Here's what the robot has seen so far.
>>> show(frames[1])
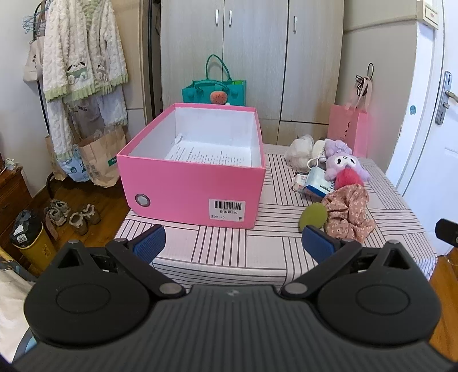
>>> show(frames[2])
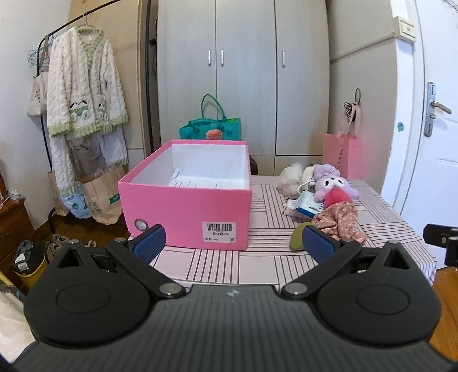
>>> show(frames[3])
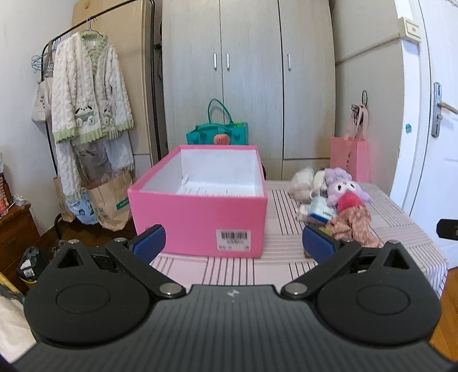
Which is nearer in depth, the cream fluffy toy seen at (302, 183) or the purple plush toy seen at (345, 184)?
the purple plush toy

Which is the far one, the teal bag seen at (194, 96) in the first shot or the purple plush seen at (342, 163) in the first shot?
the teal bag

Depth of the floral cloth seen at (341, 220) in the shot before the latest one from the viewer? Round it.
about 32 cm

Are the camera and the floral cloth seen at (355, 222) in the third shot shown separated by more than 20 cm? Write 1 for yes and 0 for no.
1

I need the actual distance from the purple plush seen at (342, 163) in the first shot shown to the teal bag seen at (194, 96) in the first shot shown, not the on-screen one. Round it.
about 80 cm

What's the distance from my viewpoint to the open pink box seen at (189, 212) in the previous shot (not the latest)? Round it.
about 30 cm

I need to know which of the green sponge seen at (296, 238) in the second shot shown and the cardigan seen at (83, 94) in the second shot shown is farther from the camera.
the cardigan

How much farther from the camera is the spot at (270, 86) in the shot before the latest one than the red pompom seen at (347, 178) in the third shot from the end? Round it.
83 cm

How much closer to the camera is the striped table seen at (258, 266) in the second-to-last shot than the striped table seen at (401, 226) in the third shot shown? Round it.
6 cm

